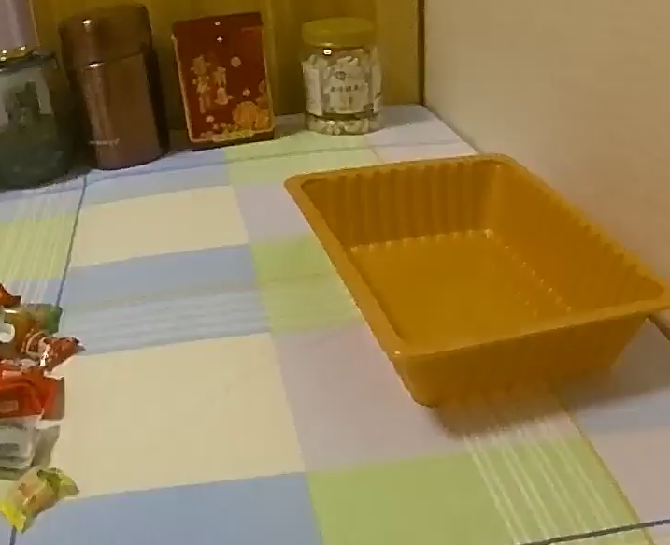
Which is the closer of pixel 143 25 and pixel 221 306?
pixel 221 306

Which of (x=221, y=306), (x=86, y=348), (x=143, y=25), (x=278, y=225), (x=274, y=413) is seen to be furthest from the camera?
(x=143, y=25)

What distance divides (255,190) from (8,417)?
386 mm

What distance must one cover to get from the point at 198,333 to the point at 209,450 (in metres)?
0.129

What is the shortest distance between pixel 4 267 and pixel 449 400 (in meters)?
0.451

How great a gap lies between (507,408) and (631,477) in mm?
93

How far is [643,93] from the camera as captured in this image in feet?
1.640

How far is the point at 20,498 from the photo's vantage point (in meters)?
0.364

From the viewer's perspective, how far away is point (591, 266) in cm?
51.1

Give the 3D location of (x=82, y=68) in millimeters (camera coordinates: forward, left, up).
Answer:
(778, 290, 254)

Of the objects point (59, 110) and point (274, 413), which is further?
point (59, 110)

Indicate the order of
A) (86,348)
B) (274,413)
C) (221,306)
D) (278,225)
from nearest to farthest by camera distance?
(274,413) < (86,348) < (221,306) < (278,225)

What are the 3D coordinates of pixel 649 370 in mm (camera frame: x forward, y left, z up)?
(467, -228, -61)

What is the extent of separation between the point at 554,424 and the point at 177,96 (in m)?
0.657

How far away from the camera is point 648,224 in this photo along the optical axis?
521mm

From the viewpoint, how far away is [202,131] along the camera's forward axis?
33.35 inches

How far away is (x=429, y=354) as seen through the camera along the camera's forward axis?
37.8 centimetres

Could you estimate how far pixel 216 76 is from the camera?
32.19 inches

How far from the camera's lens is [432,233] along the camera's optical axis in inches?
25.02

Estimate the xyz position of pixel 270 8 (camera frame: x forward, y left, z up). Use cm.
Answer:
(88.4, 7.6, 35.3)

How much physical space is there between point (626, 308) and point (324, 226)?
0.730ft

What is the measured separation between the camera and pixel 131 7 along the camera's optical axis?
77.6cm

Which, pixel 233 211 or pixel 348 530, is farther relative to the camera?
pixel 233 211
